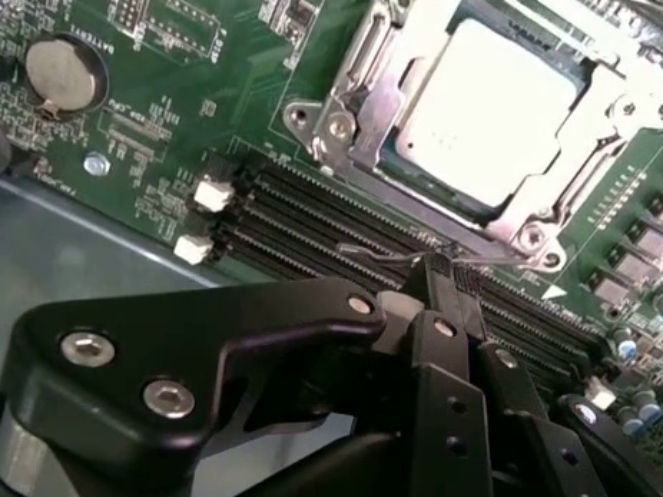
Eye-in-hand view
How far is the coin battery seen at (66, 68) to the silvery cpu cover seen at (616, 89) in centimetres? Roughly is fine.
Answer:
16
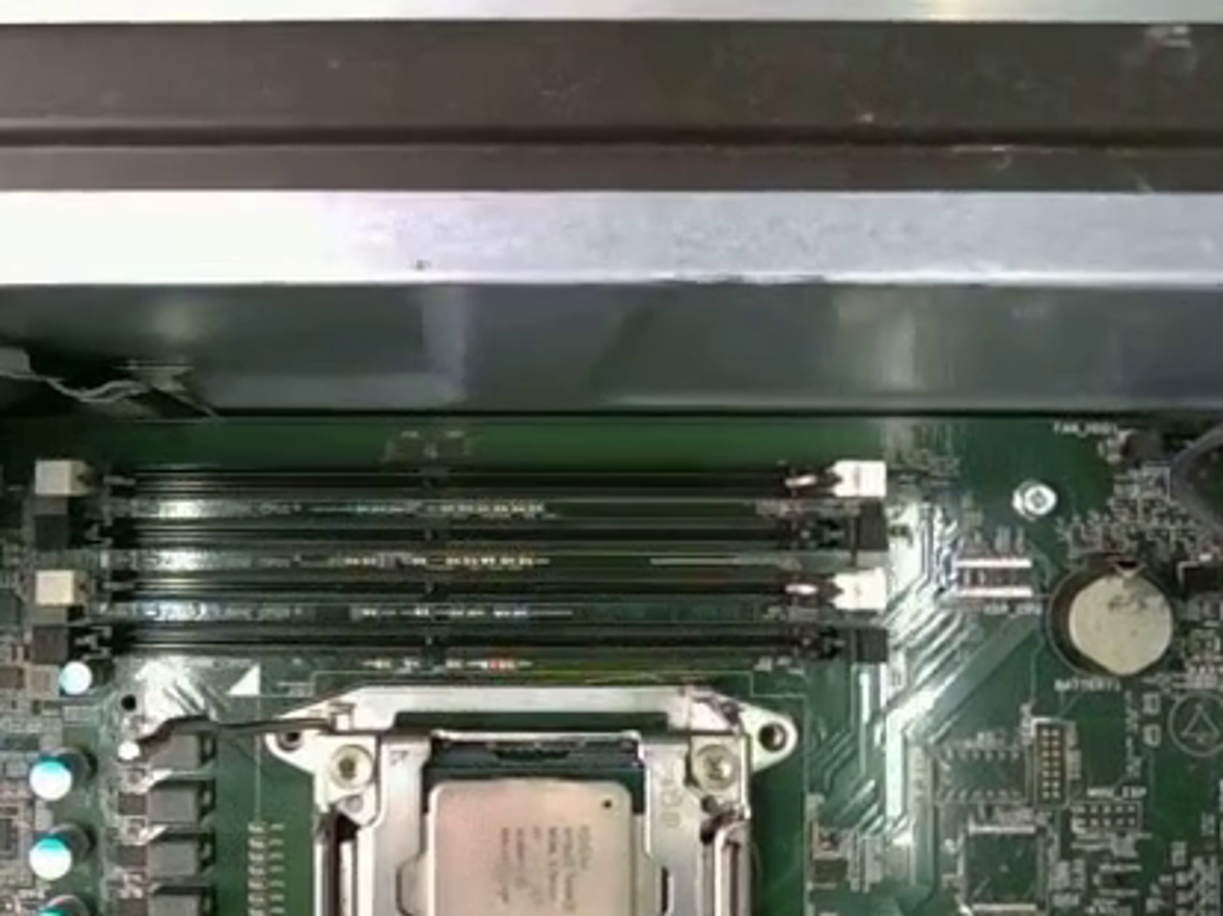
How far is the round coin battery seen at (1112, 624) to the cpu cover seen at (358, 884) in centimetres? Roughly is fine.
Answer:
15
